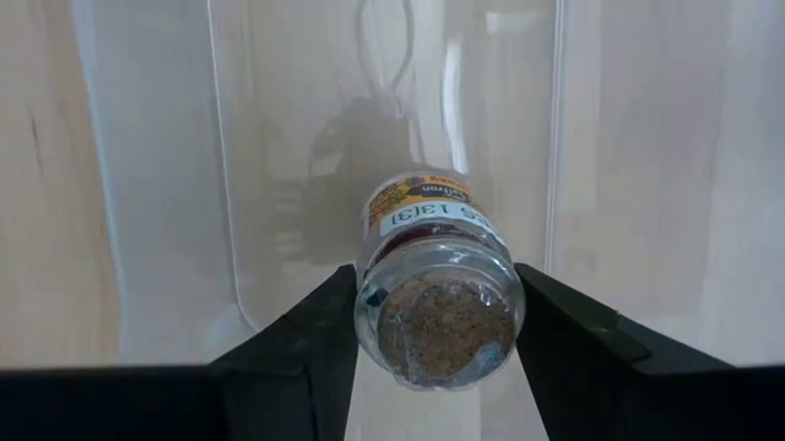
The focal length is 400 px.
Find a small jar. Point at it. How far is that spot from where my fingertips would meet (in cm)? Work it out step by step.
Where the fingertips would meet: at (430, 287), depth ~ 10.9 cm
Small jar: at (439, 306), depth ~ 7.9 cm
Forward = object depth - fingertip depth = 7.9 - 10.9 = -3.0 cm
Right of the fingertips ~ -0.1 cm
Down from the fingertips ~ -0.1 cm
Total distance = sqrt(forward**2 + right**2 + down**2) = sqrt((-3.0)**2 + (-0.1)**2 + (-0.1)**2) = 3.0 cm
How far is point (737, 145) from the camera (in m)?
0.151
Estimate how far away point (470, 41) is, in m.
0.138
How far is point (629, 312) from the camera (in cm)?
16.1
